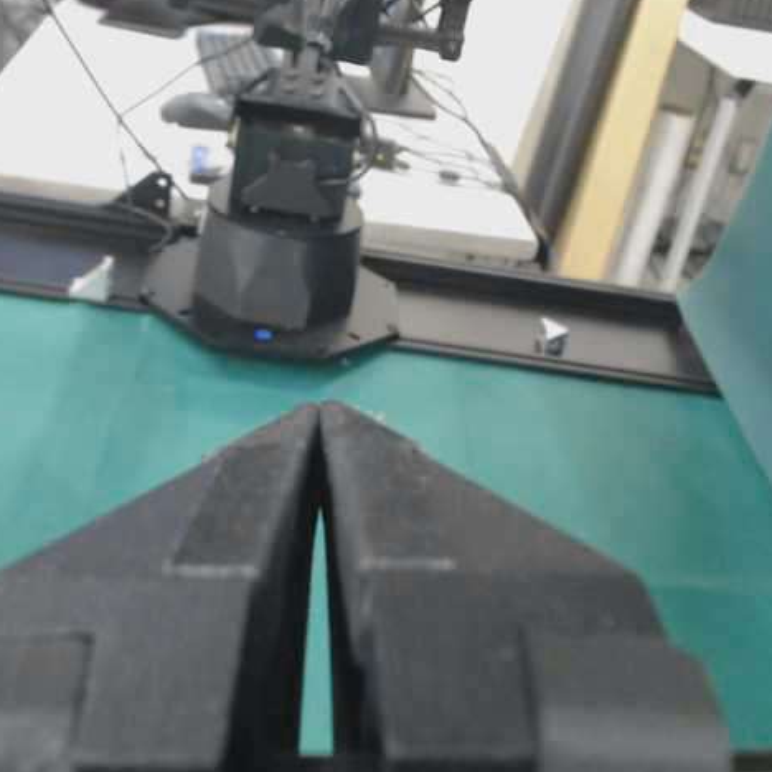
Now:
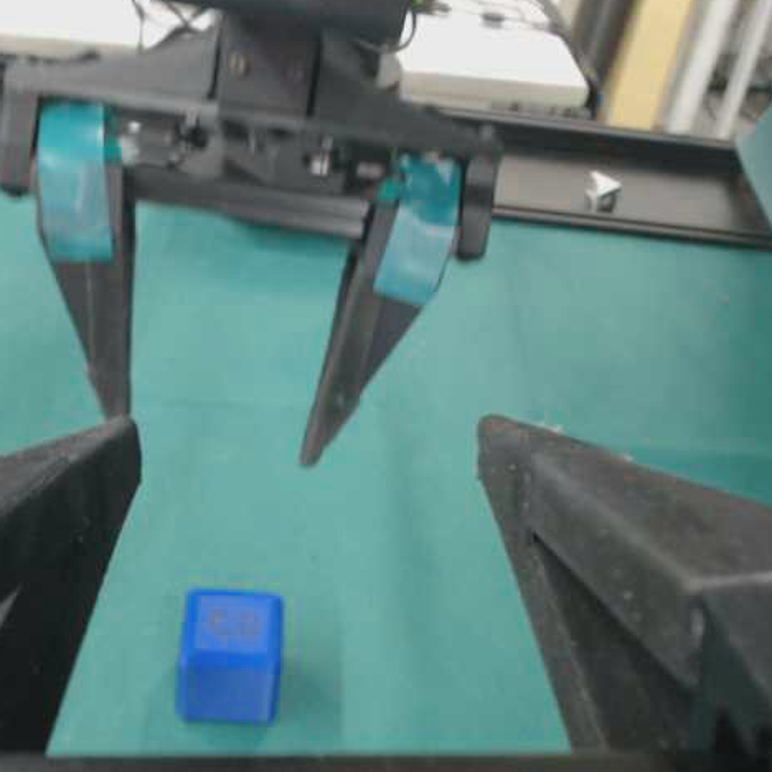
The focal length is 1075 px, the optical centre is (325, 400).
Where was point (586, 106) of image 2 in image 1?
[537, 259]
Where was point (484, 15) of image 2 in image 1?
[441, 173]
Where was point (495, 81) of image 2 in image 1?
[451, 233]
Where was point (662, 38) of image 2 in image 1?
[609, 202]
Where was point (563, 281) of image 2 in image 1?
[513, 417]
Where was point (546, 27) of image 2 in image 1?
[499, 186]
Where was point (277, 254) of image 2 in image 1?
[240, 384]
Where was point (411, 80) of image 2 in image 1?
[373, 229]
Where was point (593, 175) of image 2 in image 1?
[542, 321]
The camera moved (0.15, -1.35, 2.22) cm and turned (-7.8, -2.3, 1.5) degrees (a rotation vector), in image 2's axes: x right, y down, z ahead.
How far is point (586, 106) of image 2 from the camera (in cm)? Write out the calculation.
Match in image 1: (537, 259)
Lens distortion: small
With the camera's turn undone = (537, 259) rotated by (7.8, 2.3, -1.5) degrees = (583, 98)
Parallax in y = 98 - 106 = -8 px, too small to triangulate
Depth ~ 109.1 cm
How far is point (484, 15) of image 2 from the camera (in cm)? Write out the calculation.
Match in image 1: (441, 173)
Lens distortion: small
With the camera's turn undone = (441, 173) rotated by (7.8, 2.3, -1.5) degrees = (482, 9)
Parallax in y = 9 - 15 = -6 px, too small to triangulate
Depth ~ 117.2 cm
